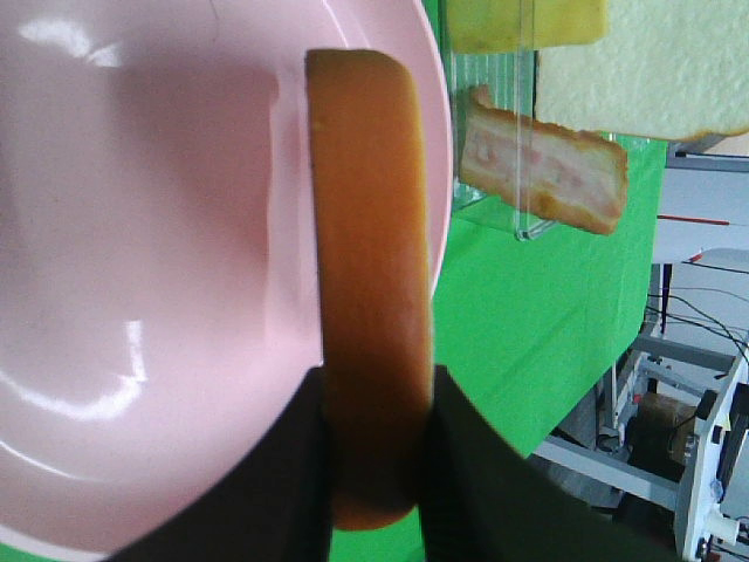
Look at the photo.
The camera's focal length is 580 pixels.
3 cm: is the bread at (365, 120) wider than that? Write 1 for yes and 0 for no.
0
How long is the bread at (365, 120) from one end to the other? Give it in cm. Just the number.
7.7
dist the plate at (159, 330) to the bread at (365, 120)? Give it in cm. Just the number.
12.9
